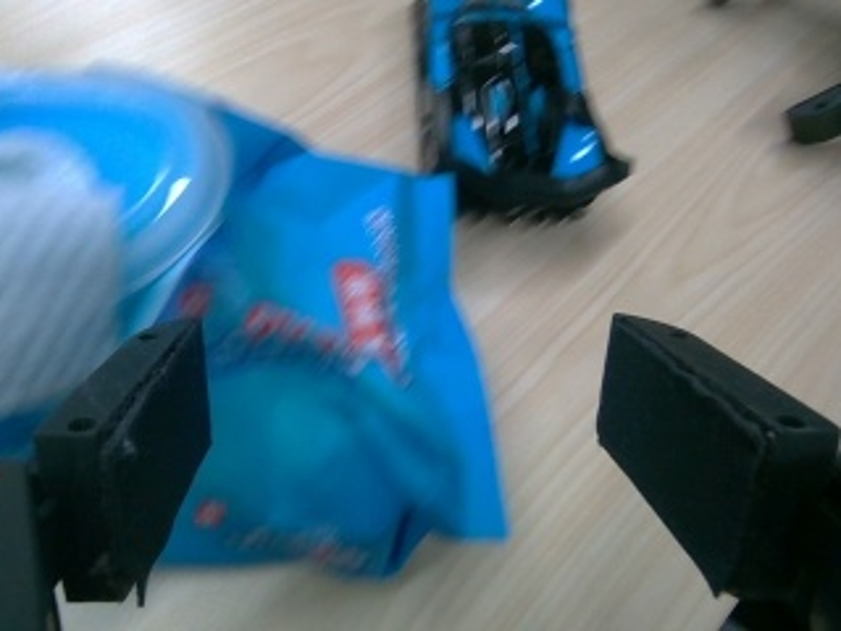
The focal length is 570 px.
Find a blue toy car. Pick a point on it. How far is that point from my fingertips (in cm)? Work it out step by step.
Where the fingertips would meet: at (398, 353), depth ≈ 11.4 cm
Blue toy car: at (513, 138), depth ≈ 20.3 cm
Forward = object depth - fingertip depth = 20.3 - 11.4 = 8.9 cm
Right of the fingertips ≈ 4.9 cm
Down from the fingertips ≈ -7.1 cm
Total distance = sqrt(forward^2 + right^2 + down^2) = sqrt(8.9^2 + 4.9^2 + (-7.1)^2) = 12.4 cm
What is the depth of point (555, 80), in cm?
21.7
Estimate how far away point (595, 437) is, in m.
0.183
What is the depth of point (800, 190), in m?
0.235
